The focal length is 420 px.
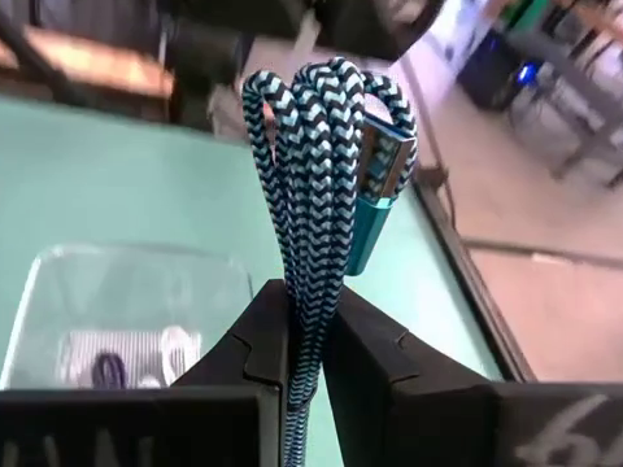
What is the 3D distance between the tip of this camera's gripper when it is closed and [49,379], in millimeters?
298

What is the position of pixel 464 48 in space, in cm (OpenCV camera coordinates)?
(136.4, -166.7, 390.2)

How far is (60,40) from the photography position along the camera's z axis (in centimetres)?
58.9

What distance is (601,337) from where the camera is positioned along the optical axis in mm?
2091

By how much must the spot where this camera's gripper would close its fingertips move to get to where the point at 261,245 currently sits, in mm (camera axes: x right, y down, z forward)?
(-58, -4, 371)

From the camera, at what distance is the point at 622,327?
2.21 metres

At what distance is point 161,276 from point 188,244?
0.356ft

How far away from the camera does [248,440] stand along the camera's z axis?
34 mm

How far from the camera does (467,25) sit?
13.774 ft

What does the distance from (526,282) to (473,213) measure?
444 millimetres

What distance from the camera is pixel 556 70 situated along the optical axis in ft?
10.45

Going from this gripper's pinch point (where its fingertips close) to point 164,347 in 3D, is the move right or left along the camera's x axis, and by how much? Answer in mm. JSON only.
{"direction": "left", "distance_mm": 129}

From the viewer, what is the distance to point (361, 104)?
0.08 m

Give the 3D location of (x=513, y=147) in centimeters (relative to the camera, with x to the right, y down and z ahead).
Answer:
(142.9, -61.7, 313.1)

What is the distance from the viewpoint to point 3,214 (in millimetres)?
378

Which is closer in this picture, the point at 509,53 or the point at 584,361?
the point at 584,361

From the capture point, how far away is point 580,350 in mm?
1976

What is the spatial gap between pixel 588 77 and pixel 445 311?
324.4 cm

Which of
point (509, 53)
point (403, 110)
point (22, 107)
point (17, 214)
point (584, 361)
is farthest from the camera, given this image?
point (509, 53)

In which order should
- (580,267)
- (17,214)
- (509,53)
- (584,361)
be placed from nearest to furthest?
(17,214), (584,361), (580,267), (509,53)

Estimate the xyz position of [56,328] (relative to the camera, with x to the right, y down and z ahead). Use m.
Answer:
(-0.208, 0.078, 0.325)

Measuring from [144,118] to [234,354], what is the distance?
53.7 centimetres

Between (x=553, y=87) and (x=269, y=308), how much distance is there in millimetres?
4047

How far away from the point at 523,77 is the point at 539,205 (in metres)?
1.10

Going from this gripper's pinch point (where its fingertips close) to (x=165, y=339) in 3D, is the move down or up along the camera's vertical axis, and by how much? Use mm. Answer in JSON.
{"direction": "down", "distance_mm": 76}

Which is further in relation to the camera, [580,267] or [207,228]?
[580,267]

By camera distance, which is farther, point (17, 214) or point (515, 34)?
point (515, 34)
